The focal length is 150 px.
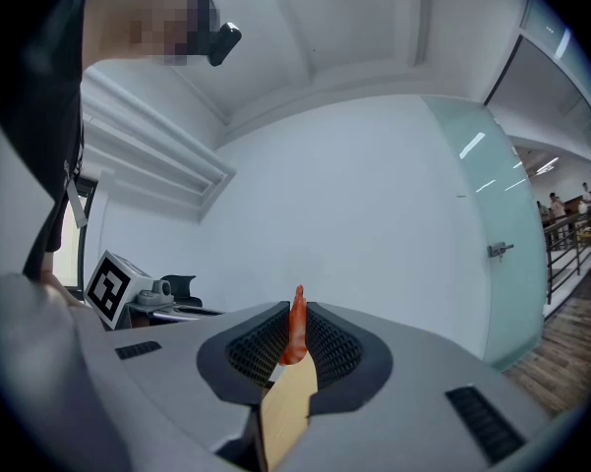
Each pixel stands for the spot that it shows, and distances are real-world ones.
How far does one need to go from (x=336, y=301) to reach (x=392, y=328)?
917 mm

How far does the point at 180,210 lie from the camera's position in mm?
1291

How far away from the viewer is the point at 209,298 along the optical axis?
1289mm

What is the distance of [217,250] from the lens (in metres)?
1.32

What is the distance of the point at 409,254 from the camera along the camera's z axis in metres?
0.76

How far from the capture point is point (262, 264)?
112.2 cm

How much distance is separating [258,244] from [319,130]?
1.10 meters

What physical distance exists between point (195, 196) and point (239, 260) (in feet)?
3.11

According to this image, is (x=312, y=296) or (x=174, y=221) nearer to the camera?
(x=312, y=296)

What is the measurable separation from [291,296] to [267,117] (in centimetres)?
202.3

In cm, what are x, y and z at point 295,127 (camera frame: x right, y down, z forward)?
(-0.9, -102.0, 120.9)

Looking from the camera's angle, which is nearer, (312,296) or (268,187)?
(312,296)

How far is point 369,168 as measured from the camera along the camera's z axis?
3.025ft

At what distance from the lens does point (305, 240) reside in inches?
40.21

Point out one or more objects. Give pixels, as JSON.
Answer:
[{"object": "thin orange shrimp", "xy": [295, 334]}]

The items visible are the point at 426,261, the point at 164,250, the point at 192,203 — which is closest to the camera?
the point at 426,261

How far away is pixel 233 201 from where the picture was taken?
133.0cm

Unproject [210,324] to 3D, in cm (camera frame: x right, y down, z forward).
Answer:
(-5.0, 5.2, 7.3)
